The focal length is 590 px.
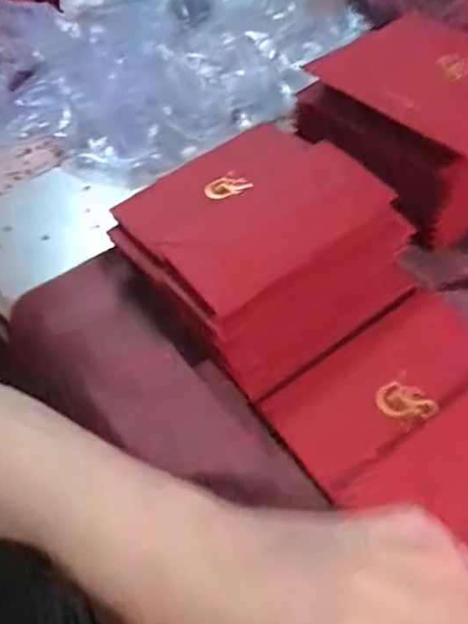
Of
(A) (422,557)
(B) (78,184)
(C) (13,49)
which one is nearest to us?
(A) (422,557)

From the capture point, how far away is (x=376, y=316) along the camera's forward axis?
37.3 cm

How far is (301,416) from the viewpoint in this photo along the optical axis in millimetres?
349

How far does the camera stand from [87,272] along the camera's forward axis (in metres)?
0.419

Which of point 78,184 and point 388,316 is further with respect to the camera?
point 78,184

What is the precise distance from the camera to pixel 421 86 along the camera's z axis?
403 millimetres

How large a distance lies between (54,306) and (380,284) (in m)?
0.220

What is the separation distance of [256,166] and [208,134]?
0.423 feet

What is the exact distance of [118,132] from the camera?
50.5cm

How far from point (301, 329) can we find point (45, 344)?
172 mm

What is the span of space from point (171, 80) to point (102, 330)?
25.5 cm

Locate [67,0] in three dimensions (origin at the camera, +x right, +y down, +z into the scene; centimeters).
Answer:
(-26.8, -50.6, 97.0)

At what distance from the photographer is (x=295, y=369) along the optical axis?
36.0 centimetres

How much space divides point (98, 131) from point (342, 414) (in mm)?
326

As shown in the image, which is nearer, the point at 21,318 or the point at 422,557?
the point at 422,557

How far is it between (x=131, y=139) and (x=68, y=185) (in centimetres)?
6.6

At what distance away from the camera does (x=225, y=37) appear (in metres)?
0.602

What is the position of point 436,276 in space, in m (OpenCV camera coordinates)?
(0.135, -0.024, 0.383)

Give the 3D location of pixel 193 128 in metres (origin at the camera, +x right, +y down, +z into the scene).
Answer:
(-0.034, -0.157, 0.504)

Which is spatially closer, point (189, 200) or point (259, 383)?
point (259, 383)

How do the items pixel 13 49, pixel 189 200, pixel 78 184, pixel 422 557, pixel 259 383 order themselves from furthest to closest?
1. pixel 13 49
2. pixel 78 184
3. pixel 189 200
4. pixel 259 383
5. pixel 422 557

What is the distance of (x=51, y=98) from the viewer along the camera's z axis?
20.70 inches

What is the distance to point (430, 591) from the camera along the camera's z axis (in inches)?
8.61
